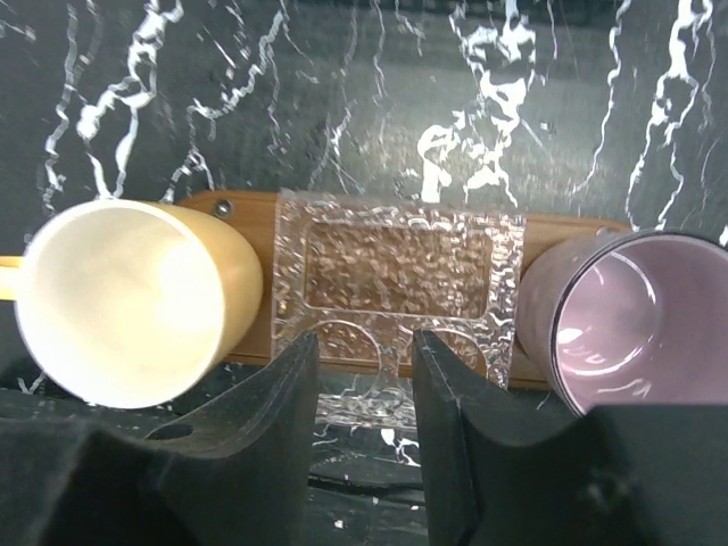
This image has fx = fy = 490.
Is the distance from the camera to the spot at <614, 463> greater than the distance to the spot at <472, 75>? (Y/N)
N

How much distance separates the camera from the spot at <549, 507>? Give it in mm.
48 mm

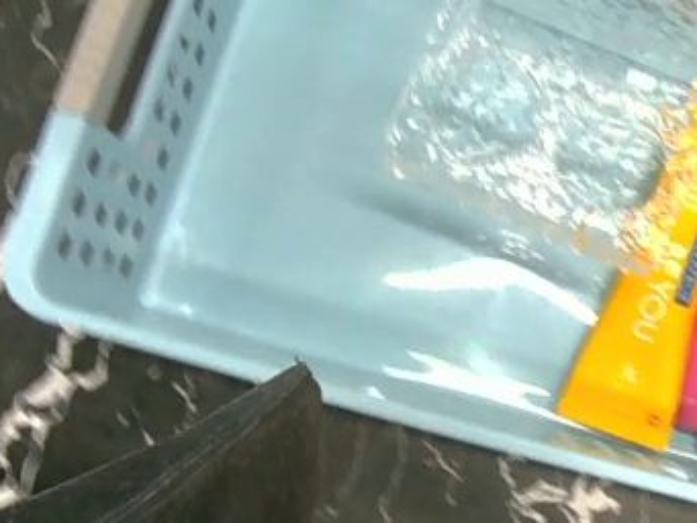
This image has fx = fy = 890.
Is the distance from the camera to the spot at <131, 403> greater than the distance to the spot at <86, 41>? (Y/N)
Y

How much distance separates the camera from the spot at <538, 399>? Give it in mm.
359 mm

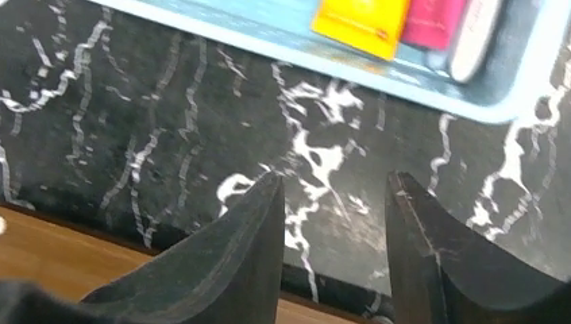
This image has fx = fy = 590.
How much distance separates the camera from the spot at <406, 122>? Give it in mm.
308 mm

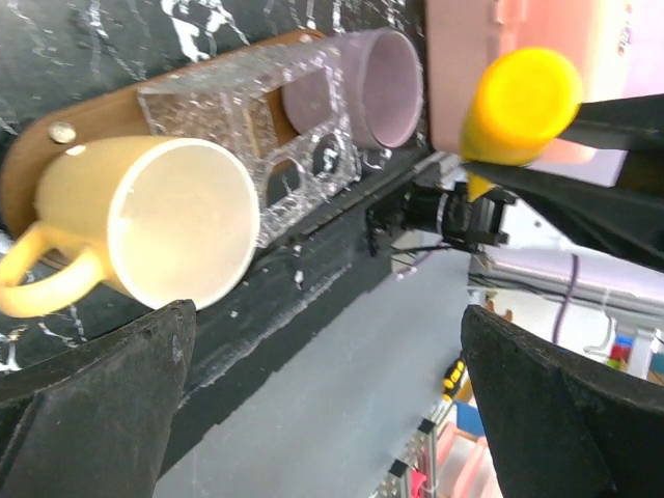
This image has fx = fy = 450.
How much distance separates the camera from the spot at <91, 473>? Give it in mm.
85 mm

